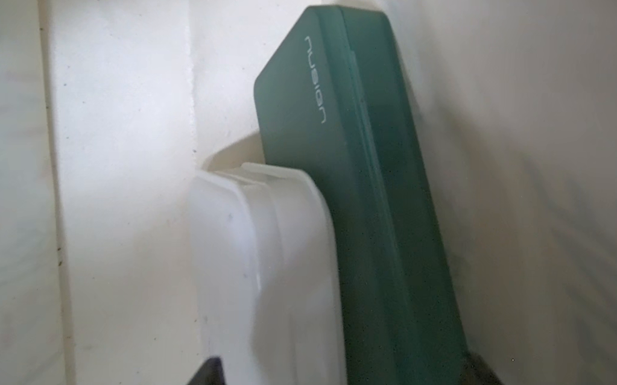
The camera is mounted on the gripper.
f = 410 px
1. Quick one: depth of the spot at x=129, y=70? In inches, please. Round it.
around 8 inches
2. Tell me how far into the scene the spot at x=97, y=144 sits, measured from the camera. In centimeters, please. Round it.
around 21 centimeters
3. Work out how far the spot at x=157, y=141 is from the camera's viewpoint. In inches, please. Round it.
around 8 inches
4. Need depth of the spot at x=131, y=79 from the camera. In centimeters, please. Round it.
around 20 centimeters
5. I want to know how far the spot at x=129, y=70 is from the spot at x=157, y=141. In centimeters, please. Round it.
around 4 centimeters
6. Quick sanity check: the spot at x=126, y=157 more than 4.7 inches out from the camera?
yes
